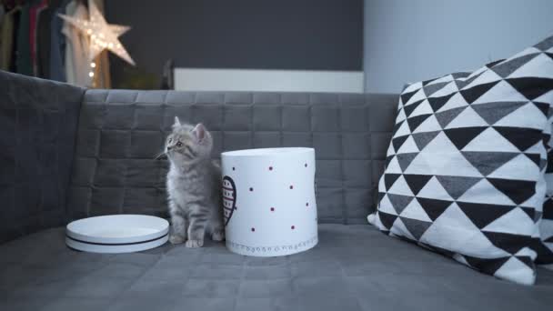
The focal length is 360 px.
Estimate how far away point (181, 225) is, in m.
0.712
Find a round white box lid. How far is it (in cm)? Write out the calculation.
Pixel: (117, 233)
Edges: (66, 235), (168, 231)
Span in pixels = √((168 − 66)² + (235 − 231)²) = 102 px
Real span ≈ 18.8 cm
Distance = focal length × real span / span in pixels = 360 × 18.8 / 102 = 66.4 cm
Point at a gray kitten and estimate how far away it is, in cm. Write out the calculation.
Pixel: (193, 186)
Edges: (187, 125), (199, 246)
Span in pixels = √((199 − 187)² + (246 − 125)²) = 122 px
Real span ≈ 23.9 cm
Distance = focal length × real span / span in pixels = 360 × 23.9 / 122 = 70.5 cm
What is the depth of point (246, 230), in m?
0.608
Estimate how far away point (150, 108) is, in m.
0.838
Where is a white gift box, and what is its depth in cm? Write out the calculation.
Pixel: (269, 201)
Edges: (267, 149), (272, 255)
Span in pixels = √((272 − 267)² + (255 − 149)²) = 106 px
Real span ≈ 17.7 cm
Distance = focal length × real span / span in pixels = 360 × 17.7 / 106 = 60.1 cm
